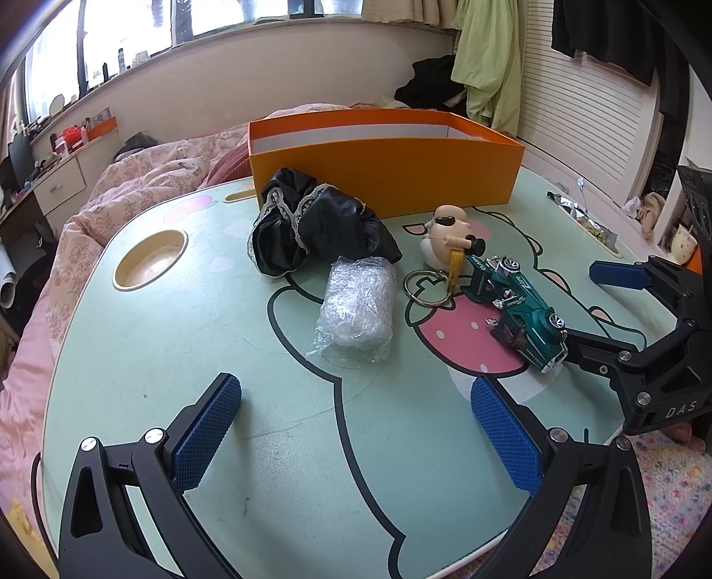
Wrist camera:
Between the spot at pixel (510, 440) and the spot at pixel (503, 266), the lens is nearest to the spot at pixel (510, 440).
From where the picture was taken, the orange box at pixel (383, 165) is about 167mm away.
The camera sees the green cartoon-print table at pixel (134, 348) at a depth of 122mm.
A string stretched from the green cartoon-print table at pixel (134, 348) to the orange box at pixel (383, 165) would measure 197mm.
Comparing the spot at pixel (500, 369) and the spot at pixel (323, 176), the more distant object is the spot at pixel (323, 176).
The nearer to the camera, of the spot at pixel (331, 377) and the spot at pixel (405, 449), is the spot at pixel (405, 449).
